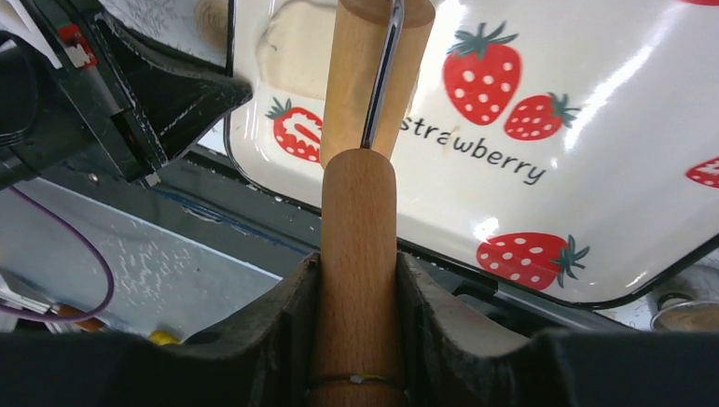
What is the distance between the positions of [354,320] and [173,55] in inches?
8.69

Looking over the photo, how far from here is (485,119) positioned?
26.9 centimetres

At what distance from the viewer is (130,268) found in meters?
0.543

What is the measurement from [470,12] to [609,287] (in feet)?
0.829

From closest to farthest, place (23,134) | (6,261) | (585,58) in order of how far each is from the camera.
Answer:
(23,134)
(585,58)
(6,261)

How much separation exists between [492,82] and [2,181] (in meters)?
0.275

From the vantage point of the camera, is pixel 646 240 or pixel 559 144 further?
pixel 646 240

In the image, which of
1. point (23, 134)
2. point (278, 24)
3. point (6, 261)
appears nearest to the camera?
point (23, 134)

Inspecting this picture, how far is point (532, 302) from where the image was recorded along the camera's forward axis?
0.376m

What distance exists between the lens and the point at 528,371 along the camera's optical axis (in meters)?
0.035

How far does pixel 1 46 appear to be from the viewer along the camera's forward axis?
0.192 metres

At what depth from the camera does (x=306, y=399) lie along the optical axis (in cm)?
9.1

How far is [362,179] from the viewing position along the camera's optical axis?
14.5cm

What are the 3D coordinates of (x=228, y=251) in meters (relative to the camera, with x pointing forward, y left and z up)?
(0.451, 0.146, -0.054)

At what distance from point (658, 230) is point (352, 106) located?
25.1cm

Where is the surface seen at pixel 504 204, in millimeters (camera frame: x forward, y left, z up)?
(312, -112, -1)

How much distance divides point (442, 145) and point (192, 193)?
25.6cm

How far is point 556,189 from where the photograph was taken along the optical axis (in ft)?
0.953

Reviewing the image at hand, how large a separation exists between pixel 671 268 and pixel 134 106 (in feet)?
1.237

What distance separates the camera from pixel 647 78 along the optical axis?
227 millimetres

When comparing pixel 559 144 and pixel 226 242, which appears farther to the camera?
pixel 226 242

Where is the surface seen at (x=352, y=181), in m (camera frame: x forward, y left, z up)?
(0.144, 0.002, 0.008)

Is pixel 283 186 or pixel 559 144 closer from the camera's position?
pixel 559 144
